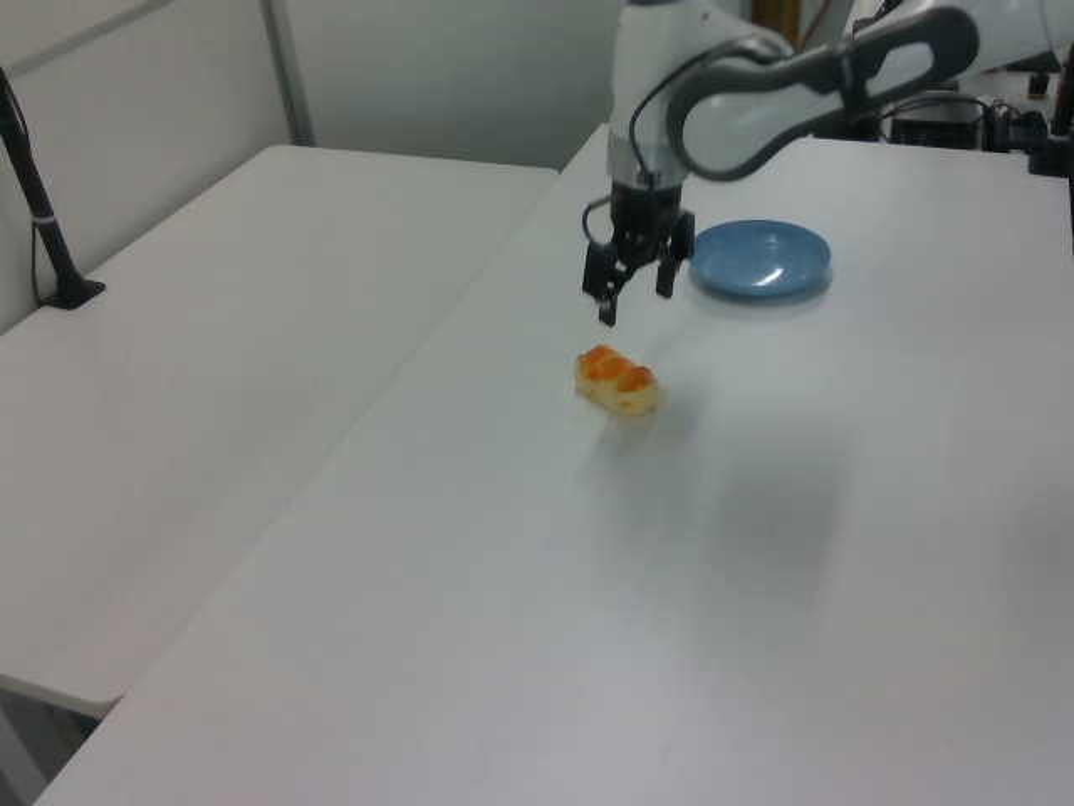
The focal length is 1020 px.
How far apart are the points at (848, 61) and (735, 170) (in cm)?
12.9
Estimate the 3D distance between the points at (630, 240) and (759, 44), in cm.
24.0
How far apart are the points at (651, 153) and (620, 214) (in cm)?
8.3
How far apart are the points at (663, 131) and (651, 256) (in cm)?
16.4
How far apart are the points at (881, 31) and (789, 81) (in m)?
0.080
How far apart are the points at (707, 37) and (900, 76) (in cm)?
19.5
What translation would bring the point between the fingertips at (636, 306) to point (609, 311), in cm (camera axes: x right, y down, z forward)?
-3.4, 0.9, -4.1
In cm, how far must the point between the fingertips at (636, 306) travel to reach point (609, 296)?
6.9
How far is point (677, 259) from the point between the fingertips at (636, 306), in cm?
7.0
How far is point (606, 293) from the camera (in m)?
1.105
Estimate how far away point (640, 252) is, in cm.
109.9
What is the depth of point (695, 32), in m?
0.951
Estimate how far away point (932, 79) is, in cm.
83.6
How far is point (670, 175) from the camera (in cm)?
103.1
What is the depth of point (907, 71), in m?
0.834
